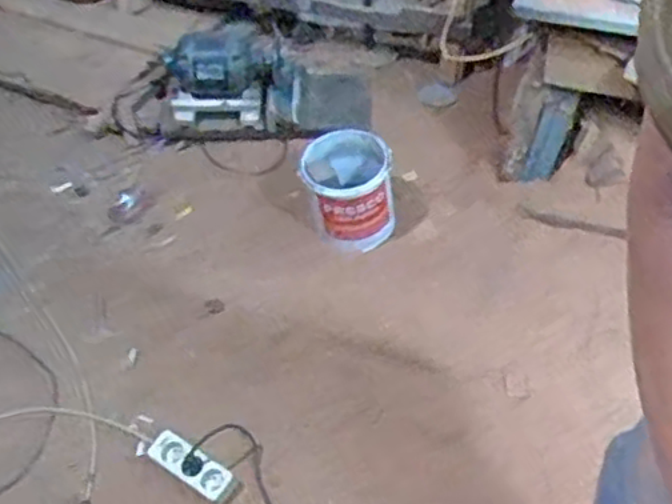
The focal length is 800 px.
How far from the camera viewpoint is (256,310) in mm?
1656

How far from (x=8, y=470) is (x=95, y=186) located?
0.806m

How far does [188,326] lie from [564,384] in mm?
767

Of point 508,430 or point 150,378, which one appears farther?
point 150,378

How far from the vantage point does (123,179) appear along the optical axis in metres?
2.030

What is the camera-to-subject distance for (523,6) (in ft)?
4.414

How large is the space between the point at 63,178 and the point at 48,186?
48mm

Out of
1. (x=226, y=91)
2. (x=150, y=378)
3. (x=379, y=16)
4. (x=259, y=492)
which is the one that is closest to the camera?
(x=259, y=492)

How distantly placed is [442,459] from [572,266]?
1.647ft

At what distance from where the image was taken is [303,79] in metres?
2.120

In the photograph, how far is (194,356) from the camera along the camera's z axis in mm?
1606

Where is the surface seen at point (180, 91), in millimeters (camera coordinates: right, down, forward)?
(-393, -407, 2038)

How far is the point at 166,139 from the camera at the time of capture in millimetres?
2051

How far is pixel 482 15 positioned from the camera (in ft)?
7.167

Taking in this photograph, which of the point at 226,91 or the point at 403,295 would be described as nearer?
the point at 403,295

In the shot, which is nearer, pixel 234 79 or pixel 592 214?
pixel 592 214

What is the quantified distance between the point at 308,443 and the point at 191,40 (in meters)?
1.143

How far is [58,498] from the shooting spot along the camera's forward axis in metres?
1.400

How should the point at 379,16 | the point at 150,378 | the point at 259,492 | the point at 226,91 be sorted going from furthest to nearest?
the point at 379,16 > the point at 226,91 > the point at 150,378 > the point at 259,492

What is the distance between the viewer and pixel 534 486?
132.2 centimetres

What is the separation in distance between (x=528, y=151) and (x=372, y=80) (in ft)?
2.154

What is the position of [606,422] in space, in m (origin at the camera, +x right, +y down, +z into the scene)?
(0.473, 0.298, 1.376)

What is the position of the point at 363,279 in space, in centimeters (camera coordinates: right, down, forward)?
(5.8, 5.7, 167.1)
